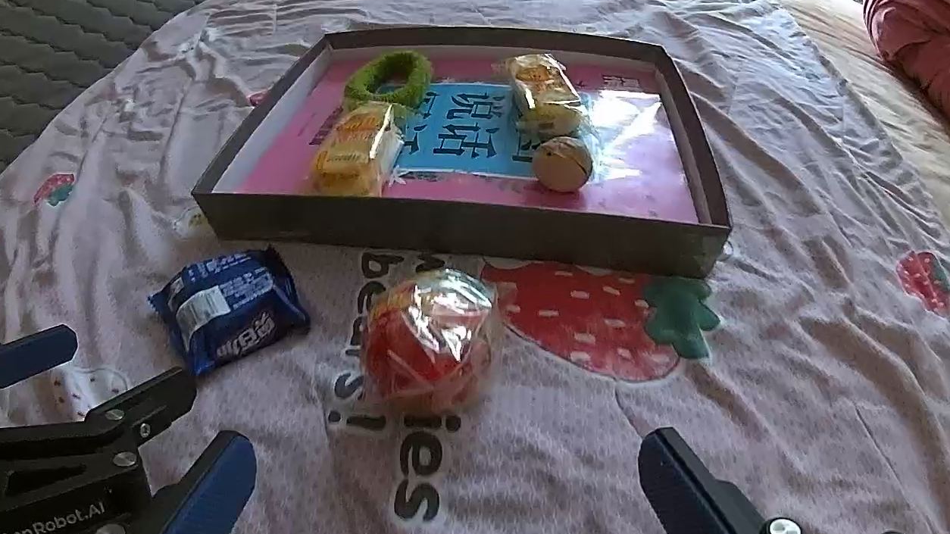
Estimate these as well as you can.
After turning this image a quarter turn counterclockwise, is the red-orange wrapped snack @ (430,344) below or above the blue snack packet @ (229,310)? above
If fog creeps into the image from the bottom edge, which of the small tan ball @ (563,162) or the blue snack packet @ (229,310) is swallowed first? the blue snack packet
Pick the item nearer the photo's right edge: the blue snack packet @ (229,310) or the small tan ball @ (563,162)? the small tan ball
